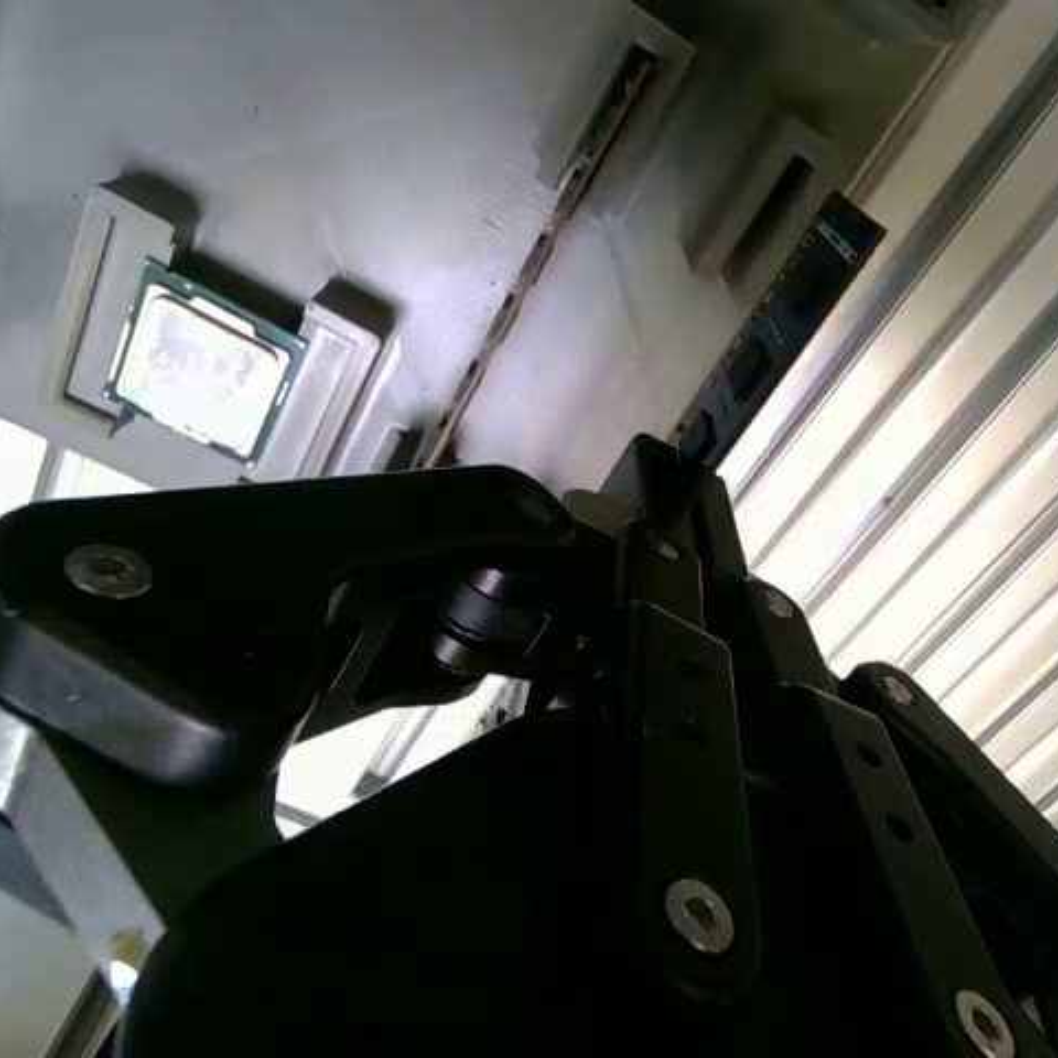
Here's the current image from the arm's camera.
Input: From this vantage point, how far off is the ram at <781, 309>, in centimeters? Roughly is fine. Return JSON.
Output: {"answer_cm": 14}
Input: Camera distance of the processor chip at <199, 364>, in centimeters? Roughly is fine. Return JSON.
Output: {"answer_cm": 20}
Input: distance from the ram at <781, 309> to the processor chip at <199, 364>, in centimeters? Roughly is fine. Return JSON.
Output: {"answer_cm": 14}
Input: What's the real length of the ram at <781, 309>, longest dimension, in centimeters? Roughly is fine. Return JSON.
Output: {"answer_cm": 5}
